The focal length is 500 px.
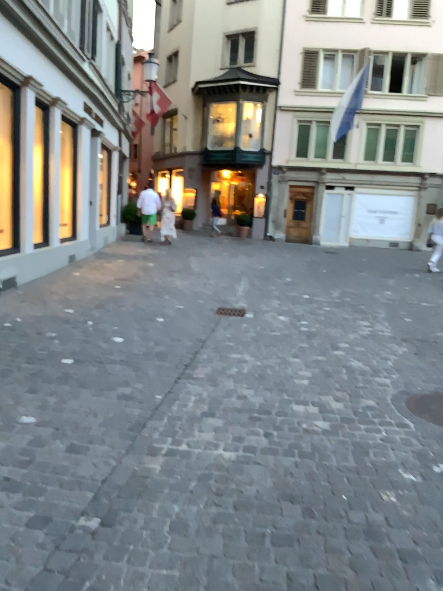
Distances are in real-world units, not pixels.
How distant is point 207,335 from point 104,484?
2.66 m

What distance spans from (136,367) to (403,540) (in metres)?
2.43

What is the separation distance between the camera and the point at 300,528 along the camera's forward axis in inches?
78.7

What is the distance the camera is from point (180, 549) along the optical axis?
185 cm

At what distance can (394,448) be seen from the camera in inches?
108

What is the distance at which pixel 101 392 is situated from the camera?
333cm

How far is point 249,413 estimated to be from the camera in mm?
3127

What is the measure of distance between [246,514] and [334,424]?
1.11 meters

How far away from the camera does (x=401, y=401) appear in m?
3.42

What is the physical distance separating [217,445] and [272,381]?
112cm

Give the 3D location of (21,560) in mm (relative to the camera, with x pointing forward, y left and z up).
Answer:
(1750, 705, -959)

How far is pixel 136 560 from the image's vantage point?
1783mm

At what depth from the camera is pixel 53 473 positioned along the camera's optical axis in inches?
91.3

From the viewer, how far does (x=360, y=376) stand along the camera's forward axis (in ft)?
12.8

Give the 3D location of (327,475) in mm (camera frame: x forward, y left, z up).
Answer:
(2422, -523, -910)

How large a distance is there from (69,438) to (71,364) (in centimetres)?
124

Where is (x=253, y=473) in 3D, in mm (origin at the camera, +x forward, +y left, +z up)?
(2414, -162, -896)
